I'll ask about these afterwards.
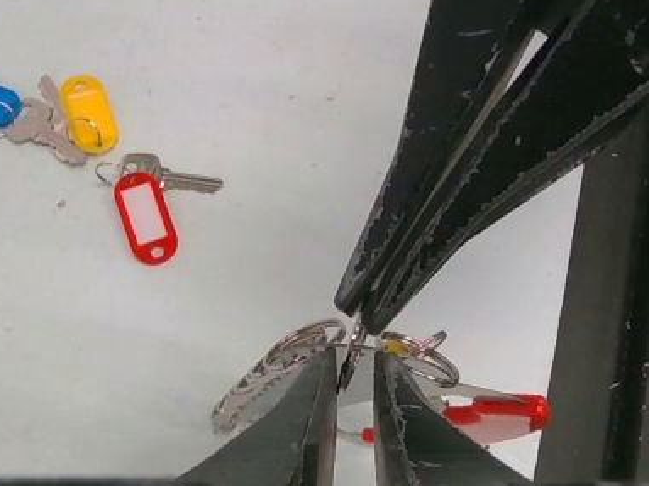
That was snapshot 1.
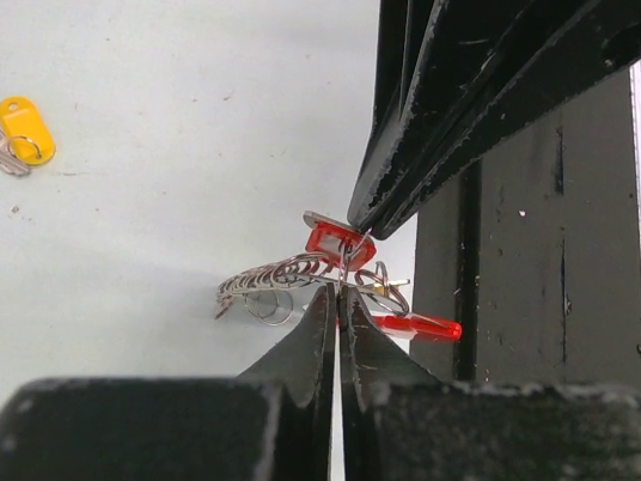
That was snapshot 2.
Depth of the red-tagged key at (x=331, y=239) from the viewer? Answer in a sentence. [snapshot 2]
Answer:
The estimated depth of the red-tagged key at (x=331, y=239) from the camera is 15.4 cm.
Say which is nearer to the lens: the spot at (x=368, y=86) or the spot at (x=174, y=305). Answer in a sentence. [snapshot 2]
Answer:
Of the spot at (x=174, y=305) and the spot at (x=368, y=86), the one nearer the lens is the spot at (x=174, y=305).
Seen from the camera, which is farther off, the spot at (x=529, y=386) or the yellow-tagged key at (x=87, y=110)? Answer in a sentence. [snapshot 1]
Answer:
Between the spot at (x=529, y=386) and the yellow-tagged key at (x=87, y=110), the object deeper in the scene is the yellow-tagged key at (x=87, y=110).
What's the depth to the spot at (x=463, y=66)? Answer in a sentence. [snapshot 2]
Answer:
The spot at (x=463, y=66) appears at a camera distance of 9.0 cm.
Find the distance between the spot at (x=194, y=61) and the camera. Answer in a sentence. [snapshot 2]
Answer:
In camera coordinates, the spot at (x=194, y=61) has a depth of 31.7 cm.
